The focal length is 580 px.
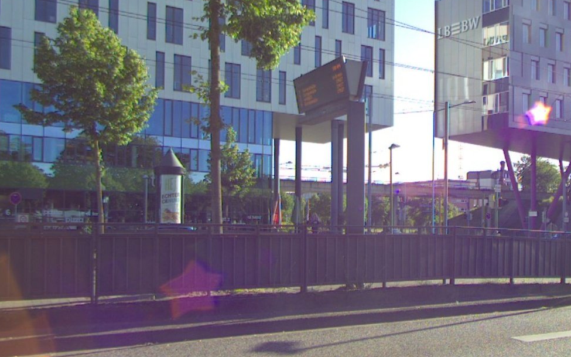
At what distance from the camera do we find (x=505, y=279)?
1002 cm

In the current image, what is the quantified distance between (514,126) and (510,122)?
239 centimetres

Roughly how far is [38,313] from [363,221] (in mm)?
4586

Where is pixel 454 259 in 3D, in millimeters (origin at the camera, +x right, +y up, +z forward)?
(2903, -1342, 9632)

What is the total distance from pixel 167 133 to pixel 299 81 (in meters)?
36.0

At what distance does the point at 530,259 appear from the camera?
10458 mm

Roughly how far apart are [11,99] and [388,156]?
45.5 ft

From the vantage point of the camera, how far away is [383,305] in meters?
8.17

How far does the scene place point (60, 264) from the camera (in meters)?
7.01

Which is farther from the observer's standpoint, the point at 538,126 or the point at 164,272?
the point at 538,126

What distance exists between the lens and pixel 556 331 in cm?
701

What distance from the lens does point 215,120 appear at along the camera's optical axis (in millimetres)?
8440

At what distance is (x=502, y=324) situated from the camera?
291 inches

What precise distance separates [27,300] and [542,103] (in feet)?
216

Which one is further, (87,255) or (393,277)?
(393,277)

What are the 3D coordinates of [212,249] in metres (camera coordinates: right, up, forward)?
(-0.96, -0.91, 7.82)

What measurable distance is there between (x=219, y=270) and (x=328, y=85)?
11.3 ft

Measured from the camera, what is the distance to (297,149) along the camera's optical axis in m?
55.8

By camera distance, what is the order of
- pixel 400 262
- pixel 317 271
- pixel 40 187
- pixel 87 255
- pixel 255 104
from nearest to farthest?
pixel 87 255
pixel 317 271
pixel 400 262
pixel 40 187
pixel 255 104

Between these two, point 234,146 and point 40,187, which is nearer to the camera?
point 234,146

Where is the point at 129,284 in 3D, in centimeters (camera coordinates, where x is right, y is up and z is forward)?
(-192, -127, 732)

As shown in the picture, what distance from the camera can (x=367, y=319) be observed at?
7895 millimetres

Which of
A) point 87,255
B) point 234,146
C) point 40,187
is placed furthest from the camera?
point 40,187
